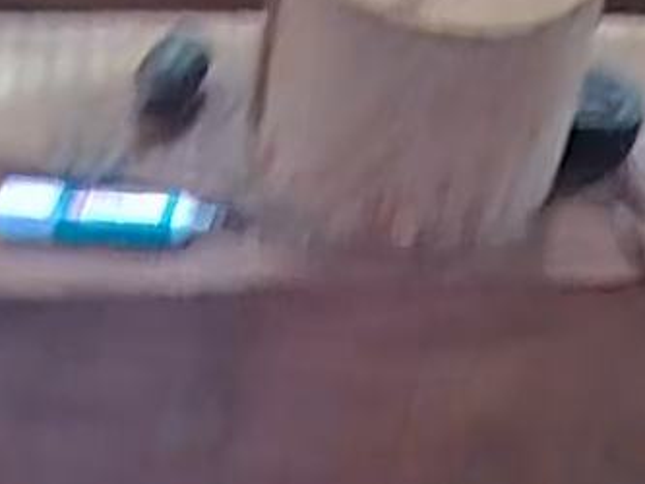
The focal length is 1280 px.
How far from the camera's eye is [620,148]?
2.505 ft

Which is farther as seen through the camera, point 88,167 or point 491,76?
point 88,167

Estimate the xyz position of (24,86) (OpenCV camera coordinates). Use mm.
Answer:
(-183, -95, 772)

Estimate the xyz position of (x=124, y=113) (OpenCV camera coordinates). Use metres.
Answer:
(-0.117, -0.076, 0.751)

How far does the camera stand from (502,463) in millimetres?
836

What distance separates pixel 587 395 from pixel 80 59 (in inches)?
14.55

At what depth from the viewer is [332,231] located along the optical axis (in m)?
0.72

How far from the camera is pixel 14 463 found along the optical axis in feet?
2.64

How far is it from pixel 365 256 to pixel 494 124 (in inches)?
4.16

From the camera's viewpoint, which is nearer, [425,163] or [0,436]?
[425,163]

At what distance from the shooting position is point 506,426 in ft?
2.66

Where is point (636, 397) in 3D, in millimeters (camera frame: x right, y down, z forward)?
(185, 92, 797)

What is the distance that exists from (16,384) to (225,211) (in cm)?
16.3

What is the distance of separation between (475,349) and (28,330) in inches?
10.07

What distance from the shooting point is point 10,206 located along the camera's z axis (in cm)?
68.4

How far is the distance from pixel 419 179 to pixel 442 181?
1.3 cm

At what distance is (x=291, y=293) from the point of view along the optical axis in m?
0.70

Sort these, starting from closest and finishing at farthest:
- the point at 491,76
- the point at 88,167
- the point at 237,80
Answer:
the point at 491,76
the point at 88,167
the point at 237,80

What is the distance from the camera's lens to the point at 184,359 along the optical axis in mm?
733

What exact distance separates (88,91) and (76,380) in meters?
0.17

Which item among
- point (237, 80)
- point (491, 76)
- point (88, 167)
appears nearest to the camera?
point (491, 76)

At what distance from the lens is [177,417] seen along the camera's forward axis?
782 mm

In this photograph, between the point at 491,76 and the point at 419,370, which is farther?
the point at 419,370
